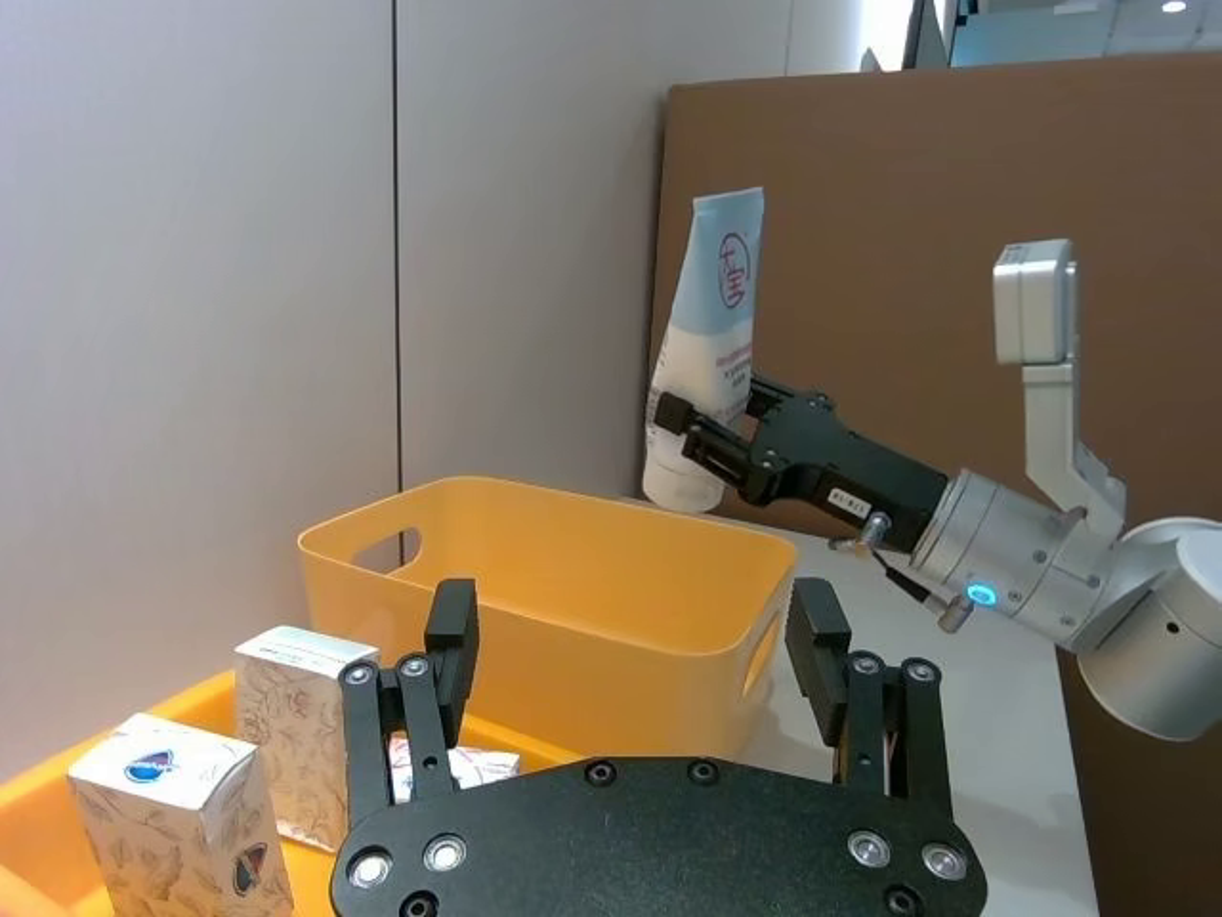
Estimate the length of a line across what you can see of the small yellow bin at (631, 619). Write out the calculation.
Physical size ≈ 29.7 cm
Edge pixels: (304, 569), (770, 662)
Size in the image = sqrt((770 - 304)^2 + (662 - 569)^2) = 475 px
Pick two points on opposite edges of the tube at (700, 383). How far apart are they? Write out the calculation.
Physical size ≈ 18.0 cm
Edge pixels: (671, 509), (747, 189)
Size in the image = sqrt((747 - 671)^2 + (509 - 189)^2) = 329 px
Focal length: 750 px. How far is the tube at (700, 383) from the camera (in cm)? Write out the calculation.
Depth = focal length * physical size / size in the image = 750 * 18.0 / 329 = 41.0 cm
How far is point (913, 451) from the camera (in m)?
0.817
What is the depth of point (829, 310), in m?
0.827
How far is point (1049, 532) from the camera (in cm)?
34.3
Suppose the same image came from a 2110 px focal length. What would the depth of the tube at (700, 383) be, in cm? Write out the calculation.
Depth = focal length * physical size / size in the image = 2110 * 18.0 / 329 = 115.4 cm
